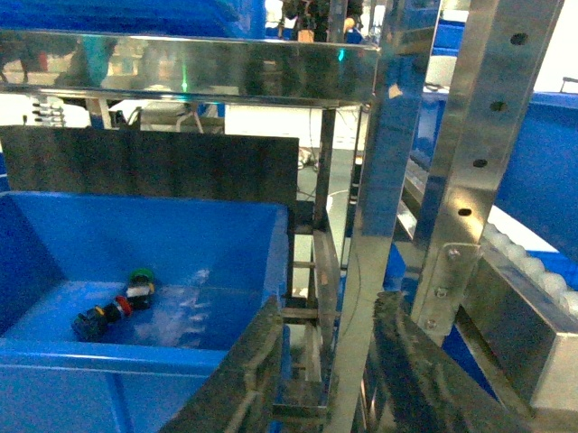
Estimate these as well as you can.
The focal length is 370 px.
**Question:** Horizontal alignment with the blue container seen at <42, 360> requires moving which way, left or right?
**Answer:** left

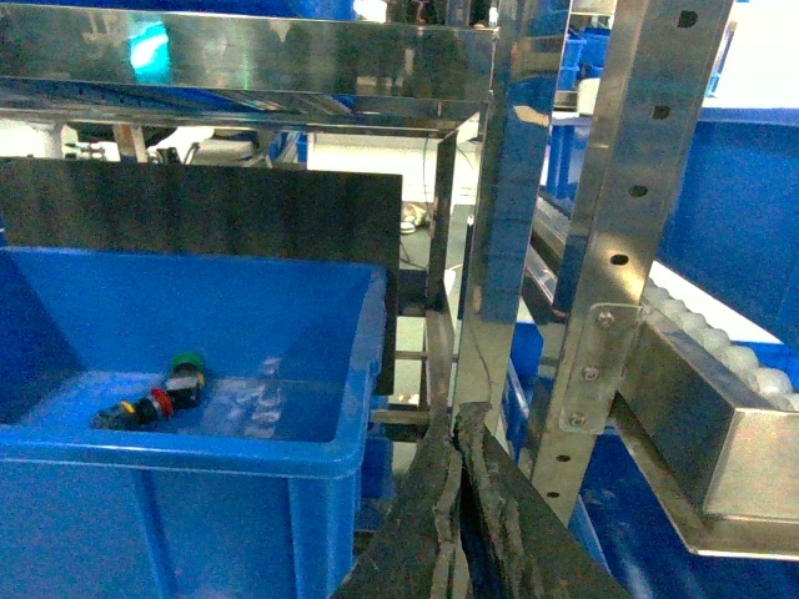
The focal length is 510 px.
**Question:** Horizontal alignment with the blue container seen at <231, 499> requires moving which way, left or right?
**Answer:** left

